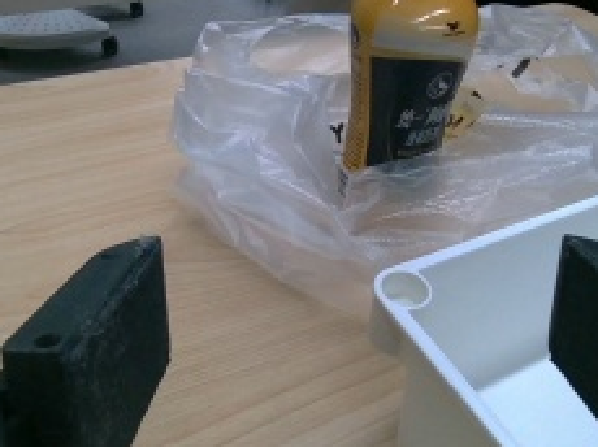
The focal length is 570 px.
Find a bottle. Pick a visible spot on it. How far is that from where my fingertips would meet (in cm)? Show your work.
Where the fingertips would meet: at (350, 276), depth: about 11.4 cm
Bottle: at (414, 9), depth: about 23.5 cm
Ahead = object depth - fingertip depth = 23.5 - 11.4 = 12.1 cm
Right of the fingertips: about 3.7 cm
Down from the fingertips: about -10.4 cm
Straight-line distance = sqrt(ahead^2 + right^2 + down^2) = sqrt(12.1^2 + 3.7^2 + (-10.4)^2) = 16.4 cm
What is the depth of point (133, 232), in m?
0.318
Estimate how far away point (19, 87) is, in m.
0.435
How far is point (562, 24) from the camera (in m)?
0.365
